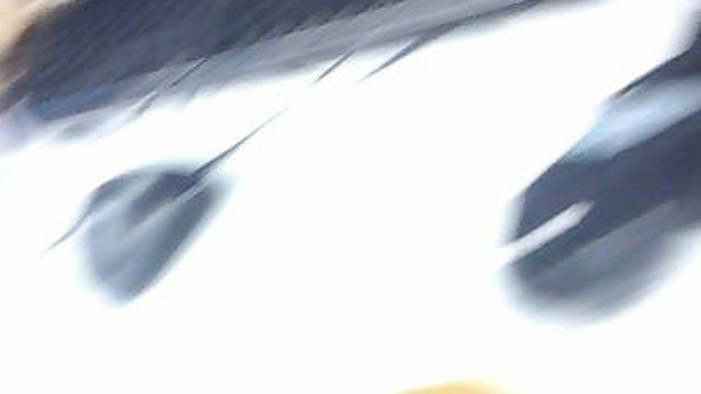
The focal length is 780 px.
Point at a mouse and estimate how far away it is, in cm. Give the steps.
Location: (144, 214)
Endpoints: (93, 274), (180, 170)
Span in the image = √((180 - 93)² + (274 - 170)²) = 136 px
True span ≈ 6.4 cm
Depth = focal length × true span / span in the image = 780 × 6.4 / 136 = 36.7 cm
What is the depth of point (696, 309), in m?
0.264
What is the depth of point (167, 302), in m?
0.361
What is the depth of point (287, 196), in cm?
38.8
